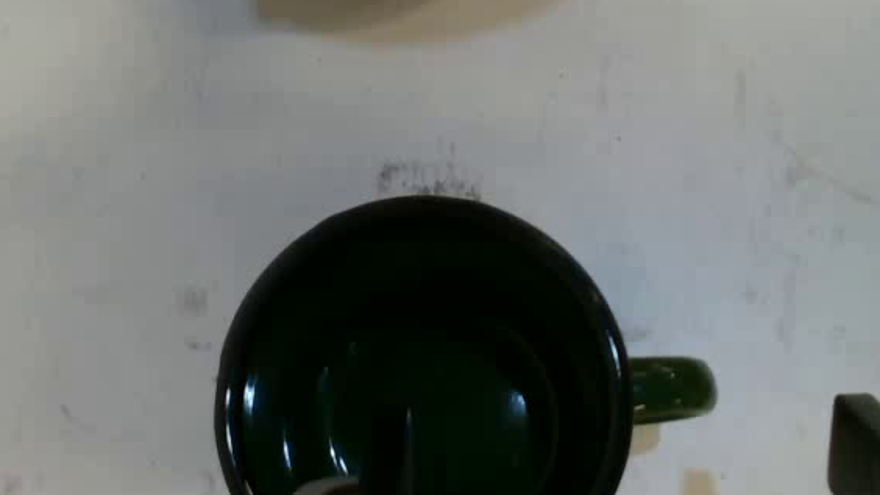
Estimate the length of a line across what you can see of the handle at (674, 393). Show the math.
True size ≈ 1.6 cm
Opposite edges: (673, 357), (676, 421)
Size in the image = √((676 − 673)² + (421 − 357)²) = 64 px
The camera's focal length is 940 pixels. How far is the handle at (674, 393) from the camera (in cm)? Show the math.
Depth = focal length × true size / size in the image = 940 × 1.6 / 64 = 23.5 cm
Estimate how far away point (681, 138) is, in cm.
28.7
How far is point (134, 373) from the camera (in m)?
0.284
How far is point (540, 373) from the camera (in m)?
0.233
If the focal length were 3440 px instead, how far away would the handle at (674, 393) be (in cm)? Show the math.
Depth = focal length × true size / size in the image = 3440 × 1.6 / 64 = 86.0 cm
